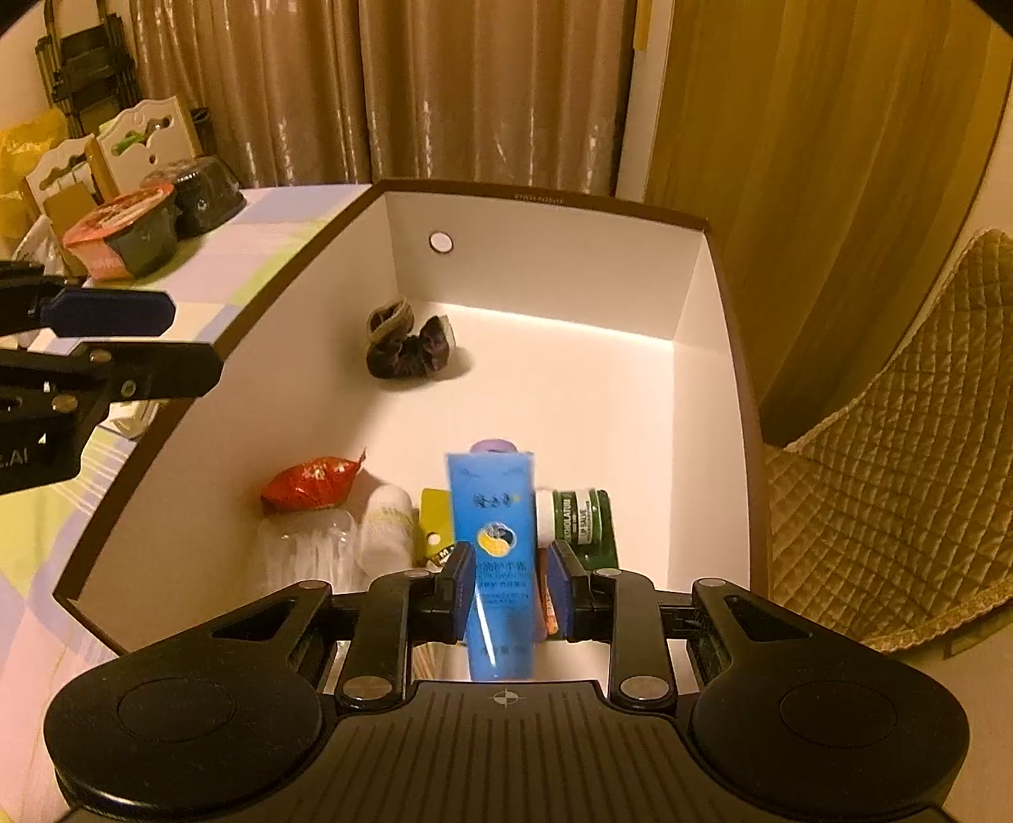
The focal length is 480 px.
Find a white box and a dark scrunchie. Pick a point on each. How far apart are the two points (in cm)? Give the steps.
White box: pixel (545, 266), depth ≈ 34.5 cm
Dark scrunchie: pixel (406, 345), depth ≈ 31.6 cm
Difference across the image ≈ 11.9 cm
Depth difference = 34.5 − 31.6 = 2.9 cm
Distance = √(difference across the image² + depth difference²) = √(11.9² + 2.9²) = 12.2 cm
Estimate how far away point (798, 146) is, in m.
0.43
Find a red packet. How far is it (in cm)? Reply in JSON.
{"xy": [311, 485], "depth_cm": 24.3}
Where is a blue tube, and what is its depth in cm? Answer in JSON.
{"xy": [497, 551], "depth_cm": 22.4}
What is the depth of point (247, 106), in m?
1.18
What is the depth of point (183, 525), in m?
0.18
